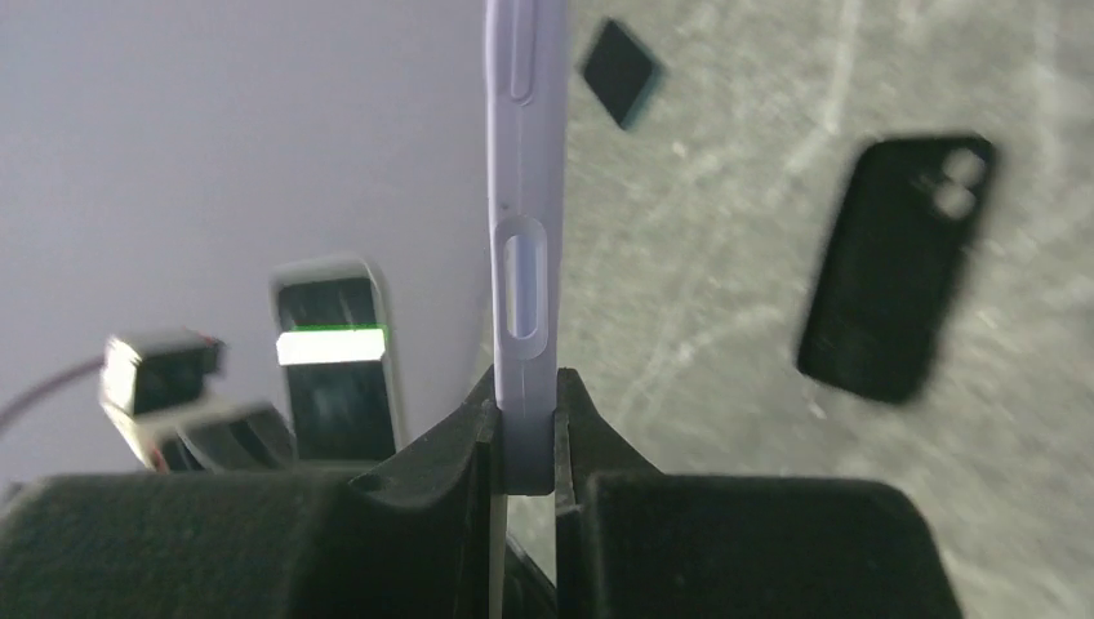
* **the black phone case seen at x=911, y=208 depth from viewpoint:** 316 mm
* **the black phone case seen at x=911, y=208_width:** 78 mm
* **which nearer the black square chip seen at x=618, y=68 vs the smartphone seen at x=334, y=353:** The smartphone
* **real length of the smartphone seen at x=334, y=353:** 95 mm
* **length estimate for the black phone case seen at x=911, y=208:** 152 mm
